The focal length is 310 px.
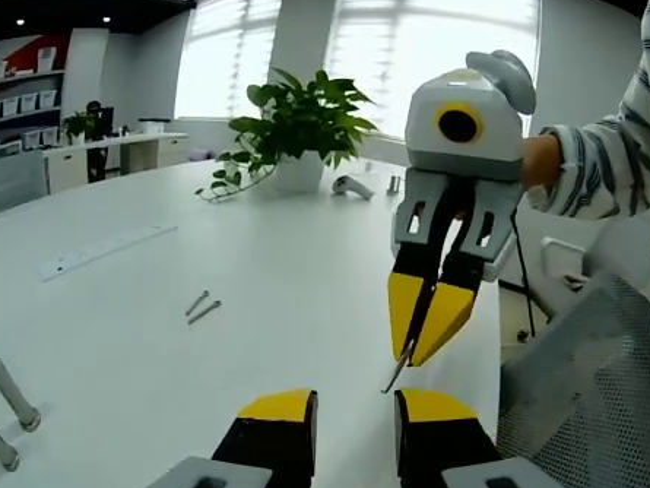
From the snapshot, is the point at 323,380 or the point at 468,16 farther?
the point at 468,16

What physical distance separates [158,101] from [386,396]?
15.319 feet

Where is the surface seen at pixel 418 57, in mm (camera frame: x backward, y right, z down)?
(-2053, 706, -1491)

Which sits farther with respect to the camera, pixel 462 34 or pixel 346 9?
pixel 346 9

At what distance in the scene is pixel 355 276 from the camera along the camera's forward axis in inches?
17.89

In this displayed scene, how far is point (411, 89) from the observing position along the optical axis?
7.101 ft

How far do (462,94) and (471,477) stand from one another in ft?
0.573

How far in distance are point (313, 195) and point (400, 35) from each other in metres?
2.048

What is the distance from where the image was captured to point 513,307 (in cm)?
189.3

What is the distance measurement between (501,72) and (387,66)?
96.95 inches

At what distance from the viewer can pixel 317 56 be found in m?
2.390

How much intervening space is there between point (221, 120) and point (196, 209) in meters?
2.961

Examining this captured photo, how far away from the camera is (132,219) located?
56.3 centimetres

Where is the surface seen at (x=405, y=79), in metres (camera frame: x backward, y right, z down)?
(-2.155, 0.612, -1.318)

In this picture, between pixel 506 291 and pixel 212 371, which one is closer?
pixel 212 371

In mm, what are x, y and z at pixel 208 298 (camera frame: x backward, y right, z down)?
(-358, -145, 66)

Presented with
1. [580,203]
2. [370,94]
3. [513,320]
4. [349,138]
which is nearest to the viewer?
[580,203]

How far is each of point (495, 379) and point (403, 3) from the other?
2759mm

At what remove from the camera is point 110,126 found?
2.599 m

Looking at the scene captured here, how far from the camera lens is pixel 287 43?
2.475m

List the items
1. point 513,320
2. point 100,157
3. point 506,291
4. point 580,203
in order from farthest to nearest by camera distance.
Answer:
point 100,157 → point 506,291 → point 513,320 → point 580,203

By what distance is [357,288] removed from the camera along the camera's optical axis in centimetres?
42.3

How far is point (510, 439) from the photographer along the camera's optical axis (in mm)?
215
